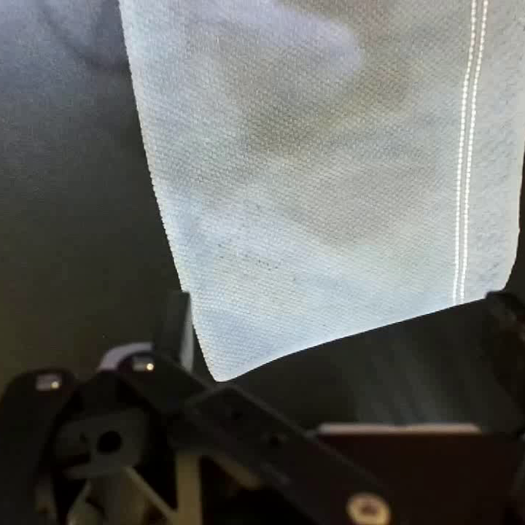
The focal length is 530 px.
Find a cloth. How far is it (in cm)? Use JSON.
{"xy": [335, 110], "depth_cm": 44.0}
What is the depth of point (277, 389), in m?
0.583
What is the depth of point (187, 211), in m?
0.458
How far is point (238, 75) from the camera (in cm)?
41.0
